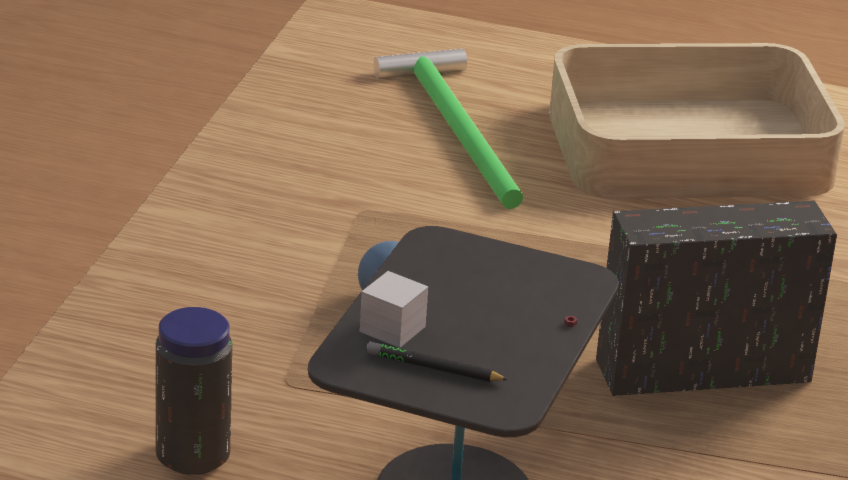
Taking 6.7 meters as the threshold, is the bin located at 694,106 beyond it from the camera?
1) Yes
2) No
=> 2
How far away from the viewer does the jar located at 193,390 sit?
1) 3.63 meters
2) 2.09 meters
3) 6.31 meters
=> 2
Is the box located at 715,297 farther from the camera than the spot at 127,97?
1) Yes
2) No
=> 2
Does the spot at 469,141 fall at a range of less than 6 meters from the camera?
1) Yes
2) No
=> 1
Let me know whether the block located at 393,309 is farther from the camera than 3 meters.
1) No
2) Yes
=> 1
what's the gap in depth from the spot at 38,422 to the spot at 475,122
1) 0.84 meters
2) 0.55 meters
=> 2
